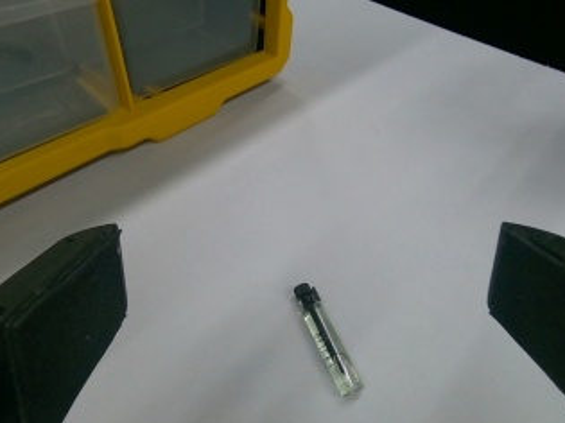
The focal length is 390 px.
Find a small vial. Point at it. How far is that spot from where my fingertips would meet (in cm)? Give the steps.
Where the fingertips would meet: at (299, 240), depth: about 11.4 cm
Small vial: at (332, 352), depth: about 16.7 cm
Ahead = object depth - fingertip depth = 16.7 - 11.4 = 5.3 cm
Right of the fingertips: about 1.9 cm
Down from the fingertips: about 5.1 cm
Total distance = sqrt(ahead^2 + right^2 + down^2) = sqrt(5.3^2 + 1.9^2 + 5.1^2) = 7.6 cm
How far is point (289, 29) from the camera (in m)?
0.289
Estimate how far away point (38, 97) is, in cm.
19.9
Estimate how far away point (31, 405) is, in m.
0.061
